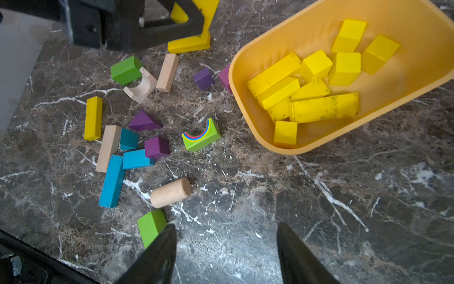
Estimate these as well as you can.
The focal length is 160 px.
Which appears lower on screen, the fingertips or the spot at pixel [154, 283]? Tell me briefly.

The spot at pixel [154, 283] is lower in the picture.

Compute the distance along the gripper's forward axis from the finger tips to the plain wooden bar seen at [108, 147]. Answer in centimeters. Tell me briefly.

Approximately 21.5 cm.

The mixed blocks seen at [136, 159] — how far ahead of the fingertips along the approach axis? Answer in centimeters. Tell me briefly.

18.7 cm more.

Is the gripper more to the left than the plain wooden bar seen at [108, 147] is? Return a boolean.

false

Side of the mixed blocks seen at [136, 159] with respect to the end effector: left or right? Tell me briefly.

The answer is left.

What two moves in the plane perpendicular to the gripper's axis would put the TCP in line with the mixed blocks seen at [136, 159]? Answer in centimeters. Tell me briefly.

The gripper should go 16.9 cm left and 7.3 cm down.

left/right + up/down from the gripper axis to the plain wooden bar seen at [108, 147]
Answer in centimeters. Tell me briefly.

Move 23.8 cm left and 6.5 cm down.

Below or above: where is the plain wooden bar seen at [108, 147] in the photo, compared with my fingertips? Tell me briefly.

In the photo, the plain wooden bar seen at [108, 147] is above the fingertips.

